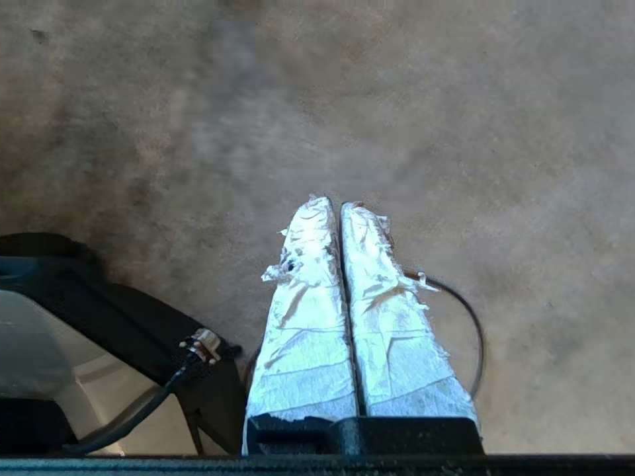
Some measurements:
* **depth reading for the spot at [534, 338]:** 24.7 in
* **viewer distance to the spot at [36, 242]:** 20.7 in
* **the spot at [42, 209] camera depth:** 21.4 in
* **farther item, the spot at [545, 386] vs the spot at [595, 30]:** the spot at [545, 386]
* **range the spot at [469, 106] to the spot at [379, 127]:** 4.5 in
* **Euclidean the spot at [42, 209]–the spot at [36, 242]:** 1.9 in
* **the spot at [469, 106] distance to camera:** 20.8 in
